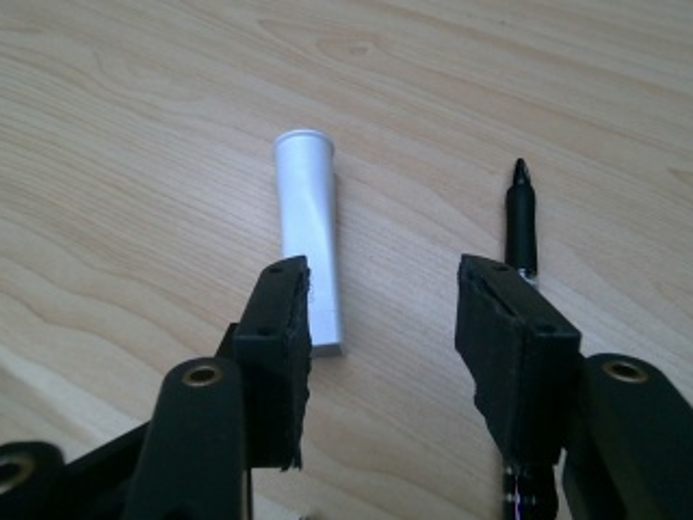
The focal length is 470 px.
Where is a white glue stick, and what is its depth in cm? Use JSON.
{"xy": [304, 148], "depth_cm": 18.8}
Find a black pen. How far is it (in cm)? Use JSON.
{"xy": [520, 193], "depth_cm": 18.8}
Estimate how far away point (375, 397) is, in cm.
16.7
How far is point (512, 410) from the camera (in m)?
0.074
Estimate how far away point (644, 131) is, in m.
0.208
